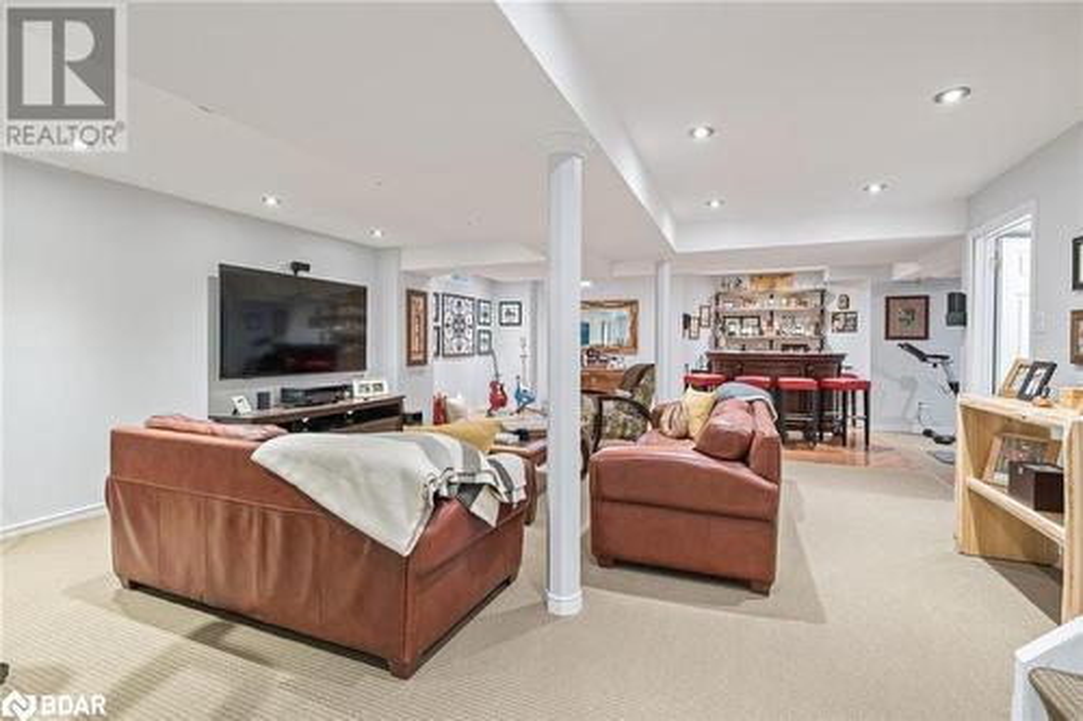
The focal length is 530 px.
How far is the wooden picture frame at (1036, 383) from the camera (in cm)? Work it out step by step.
Edge pixels: (1046, 361), (1027, 401)
Physical size ≈ 23.7 cm
Size in the image = √((1046 − 1027)² + (401 − 361)²) = 44 px
Depth = focal length × physical size / size in the image = 530 × 23.7 / 44 = 285.5 cm
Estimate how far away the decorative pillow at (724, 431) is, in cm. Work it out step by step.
Edge pixels: (727, 401), (727, 461)
Physical size ≈ 30.5 cm
Size in the image = 461 − 401 = 60 px
Depth = focal length × physical size / size in the image = 530 × 30.5 / 60 = 269.4 cm
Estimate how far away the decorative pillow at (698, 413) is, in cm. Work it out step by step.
Edge pixels: (692, 388), (692, 439)
Physical size ≈ 38.9 cm
Size in the image = 439 − 388 = 51 px
Depth = focal length × physical size / size in the image = 530 × 38.9 / 51 = 404.3 cm
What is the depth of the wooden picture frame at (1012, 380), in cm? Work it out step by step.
Edge pixels: (1024, 357), (1005, 397)
Physical size ≈ 25.9 cm
Size in the image = √((1024 − 1005)² + (397 − 357)²) = 44 px
Depth = focal length × physical size / size in the image = 530 × 25.9 / 44 = 312.0 cm
